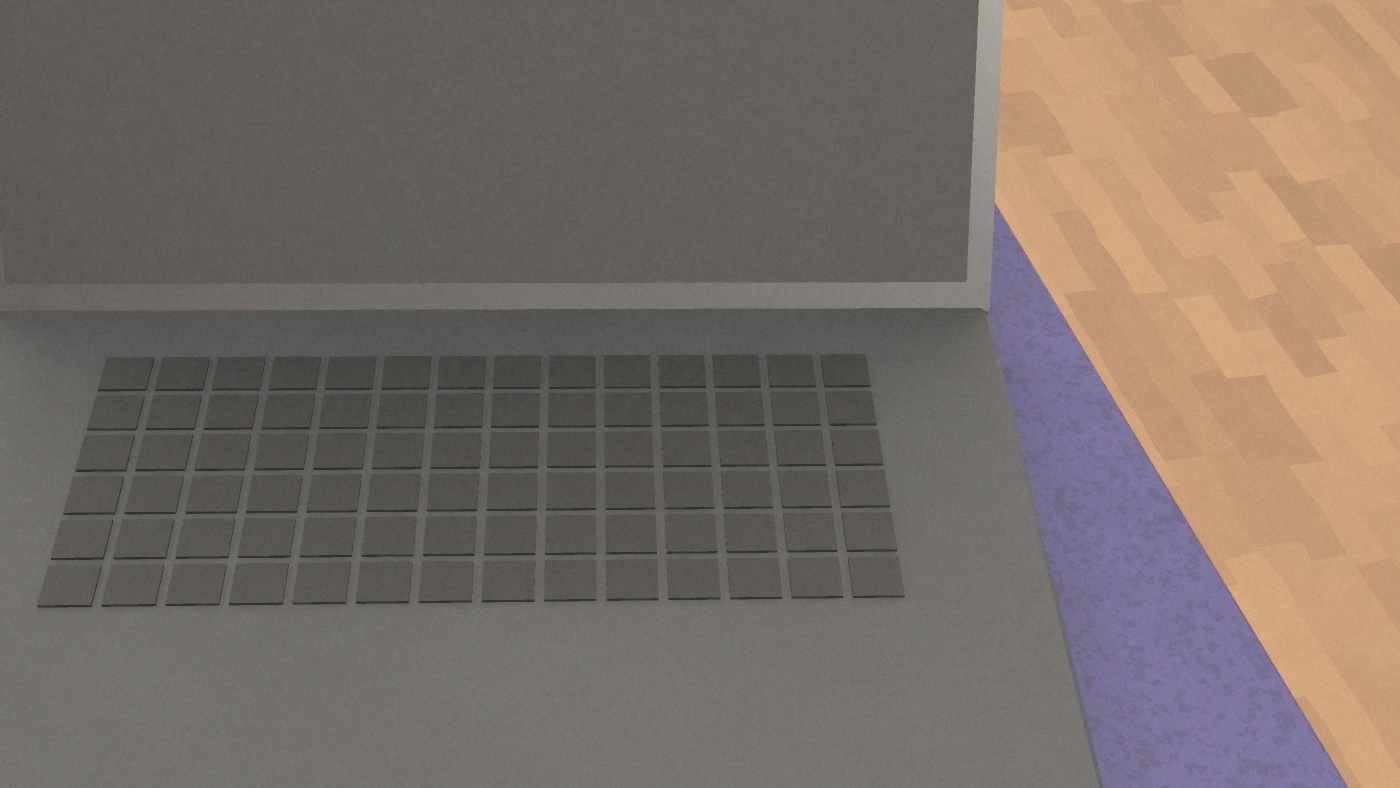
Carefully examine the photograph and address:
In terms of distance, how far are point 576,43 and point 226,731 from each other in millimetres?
263

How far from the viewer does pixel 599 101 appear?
64.6 cm

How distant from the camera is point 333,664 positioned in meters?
0.544

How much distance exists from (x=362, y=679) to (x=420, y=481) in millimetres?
81

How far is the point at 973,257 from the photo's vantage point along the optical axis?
2.190 feet

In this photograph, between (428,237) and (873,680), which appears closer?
(873,680)

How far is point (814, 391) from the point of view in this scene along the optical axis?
635 millimetres

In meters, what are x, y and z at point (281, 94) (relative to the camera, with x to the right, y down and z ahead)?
(-0.145, -0.104, 0.640)

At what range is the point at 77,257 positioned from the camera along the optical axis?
0.649m

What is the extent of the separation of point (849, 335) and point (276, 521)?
8.30 inches

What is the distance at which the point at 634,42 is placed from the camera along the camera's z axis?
642 mm

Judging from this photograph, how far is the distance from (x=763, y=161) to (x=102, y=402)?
0.241 m

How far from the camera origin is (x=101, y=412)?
0.616 meters

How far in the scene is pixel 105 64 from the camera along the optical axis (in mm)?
634

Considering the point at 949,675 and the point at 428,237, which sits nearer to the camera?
the point at 949,675

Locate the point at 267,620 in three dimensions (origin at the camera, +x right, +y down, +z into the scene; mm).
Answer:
(-130, 68, 555)

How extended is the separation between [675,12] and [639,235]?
0.259 ft

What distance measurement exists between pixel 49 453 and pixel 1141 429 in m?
1.484

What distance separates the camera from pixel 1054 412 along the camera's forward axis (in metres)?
0.651

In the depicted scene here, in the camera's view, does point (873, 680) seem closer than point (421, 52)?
Yes

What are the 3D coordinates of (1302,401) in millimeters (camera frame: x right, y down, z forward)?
(641, 8, 1965)
